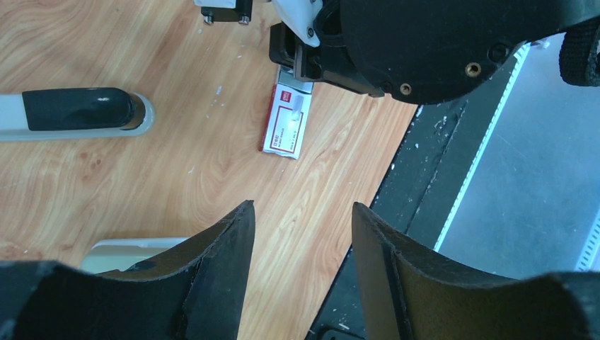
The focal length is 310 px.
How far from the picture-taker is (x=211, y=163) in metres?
0.292

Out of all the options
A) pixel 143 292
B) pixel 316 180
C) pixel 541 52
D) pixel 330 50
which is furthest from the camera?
pixel 541 52

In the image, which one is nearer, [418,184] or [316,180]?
[316,180]

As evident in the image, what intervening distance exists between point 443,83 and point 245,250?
9.3 cm

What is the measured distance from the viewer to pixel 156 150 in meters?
0.272

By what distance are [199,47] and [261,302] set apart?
263mm

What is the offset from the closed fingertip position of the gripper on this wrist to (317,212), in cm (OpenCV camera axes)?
(1.5, 2.6, 19.2)

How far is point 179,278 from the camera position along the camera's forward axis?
61mm

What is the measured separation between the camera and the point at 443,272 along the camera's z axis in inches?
2.74

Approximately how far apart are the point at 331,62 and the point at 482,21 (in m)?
0.117

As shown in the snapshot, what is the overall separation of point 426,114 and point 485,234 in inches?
8.16

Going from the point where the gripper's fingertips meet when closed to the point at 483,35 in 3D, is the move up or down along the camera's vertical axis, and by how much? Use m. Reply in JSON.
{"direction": "up", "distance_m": 0.053}

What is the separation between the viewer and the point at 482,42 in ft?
0.259

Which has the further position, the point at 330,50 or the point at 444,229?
the point at 444,229

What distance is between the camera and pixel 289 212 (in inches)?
12.92

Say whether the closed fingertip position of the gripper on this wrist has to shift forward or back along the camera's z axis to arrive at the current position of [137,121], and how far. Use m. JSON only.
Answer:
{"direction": "forward", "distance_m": 0.082}

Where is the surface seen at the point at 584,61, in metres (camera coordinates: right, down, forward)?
(0.088, -0.035, 0.095)

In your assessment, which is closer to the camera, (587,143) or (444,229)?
(444,229)

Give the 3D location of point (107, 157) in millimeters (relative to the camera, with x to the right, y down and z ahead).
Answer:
(-168, -13, 258)

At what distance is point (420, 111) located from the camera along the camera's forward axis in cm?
38.0

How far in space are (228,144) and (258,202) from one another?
0.066m

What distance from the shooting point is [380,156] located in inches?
14.39

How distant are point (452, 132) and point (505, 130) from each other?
0.105 metres

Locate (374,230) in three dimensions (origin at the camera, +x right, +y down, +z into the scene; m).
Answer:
(0.023, 0.020, 0.104)

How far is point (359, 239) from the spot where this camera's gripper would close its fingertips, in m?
0.034

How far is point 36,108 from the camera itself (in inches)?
7.66

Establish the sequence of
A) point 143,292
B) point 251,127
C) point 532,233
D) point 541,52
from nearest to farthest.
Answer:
point 143,292
point 251,127
point 541,52
point 532,233
